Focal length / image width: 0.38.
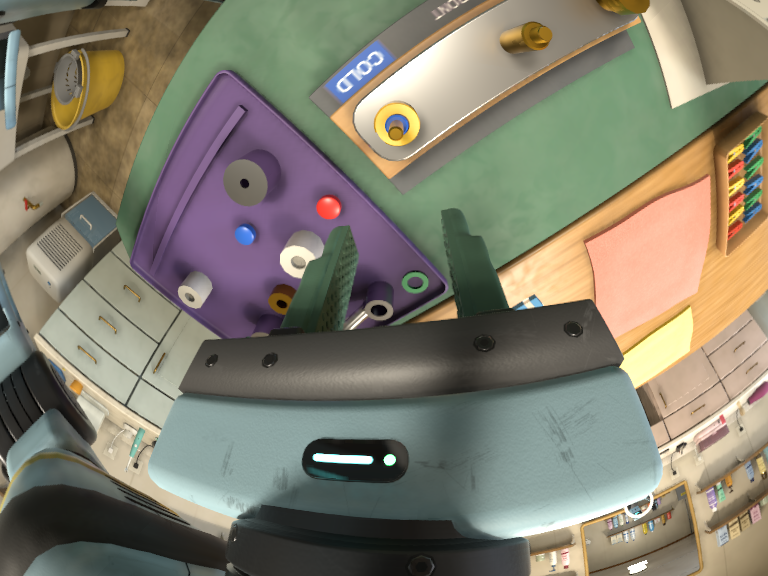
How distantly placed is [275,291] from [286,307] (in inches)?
1.02

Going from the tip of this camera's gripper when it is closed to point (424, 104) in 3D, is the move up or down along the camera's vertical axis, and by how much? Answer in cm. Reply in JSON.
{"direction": "up", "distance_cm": 9.7}

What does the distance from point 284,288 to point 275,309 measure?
0.110ft

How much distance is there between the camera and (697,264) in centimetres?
28.5

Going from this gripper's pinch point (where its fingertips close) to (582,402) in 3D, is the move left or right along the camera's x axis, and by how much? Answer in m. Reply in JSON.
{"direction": "right", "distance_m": 0.028}

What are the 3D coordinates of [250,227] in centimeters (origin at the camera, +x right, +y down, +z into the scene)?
(-14.7, -6.7, 29.8)

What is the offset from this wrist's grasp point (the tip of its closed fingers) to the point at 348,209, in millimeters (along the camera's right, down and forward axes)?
(-43, -51, 141)

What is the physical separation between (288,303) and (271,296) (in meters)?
0.02

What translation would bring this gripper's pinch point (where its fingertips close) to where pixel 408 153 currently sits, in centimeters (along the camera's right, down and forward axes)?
(1.0, -6.9, 4.7)

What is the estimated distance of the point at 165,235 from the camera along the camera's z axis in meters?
0.31

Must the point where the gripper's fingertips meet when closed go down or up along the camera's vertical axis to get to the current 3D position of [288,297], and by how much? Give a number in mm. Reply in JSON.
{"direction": "down", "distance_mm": 40}

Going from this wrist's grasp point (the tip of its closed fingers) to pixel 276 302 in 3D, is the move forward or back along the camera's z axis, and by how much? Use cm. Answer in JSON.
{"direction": "forward", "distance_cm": 20.7}

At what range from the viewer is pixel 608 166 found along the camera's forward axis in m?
0.23

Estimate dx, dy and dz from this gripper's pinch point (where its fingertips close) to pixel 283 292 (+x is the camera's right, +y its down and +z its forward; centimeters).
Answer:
(-13.0, 3.4, 19.8)

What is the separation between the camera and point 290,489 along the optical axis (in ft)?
0.14

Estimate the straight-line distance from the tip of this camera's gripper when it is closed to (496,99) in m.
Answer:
0.14

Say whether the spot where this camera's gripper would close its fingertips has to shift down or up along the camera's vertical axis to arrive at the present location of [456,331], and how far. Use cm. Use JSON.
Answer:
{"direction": "down", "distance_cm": 3.8}

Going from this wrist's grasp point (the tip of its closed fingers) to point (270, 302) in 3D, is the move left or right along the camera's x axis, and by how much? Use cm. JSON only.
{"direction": "left", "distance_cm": 15.1}

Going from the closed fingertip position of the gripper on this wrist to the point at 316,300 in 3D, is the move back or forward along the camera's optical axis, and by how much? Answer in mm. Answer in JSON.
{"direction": "back", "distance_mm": 46}

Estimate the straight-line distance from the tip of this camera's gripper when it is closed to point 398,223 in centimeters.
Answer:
15.8
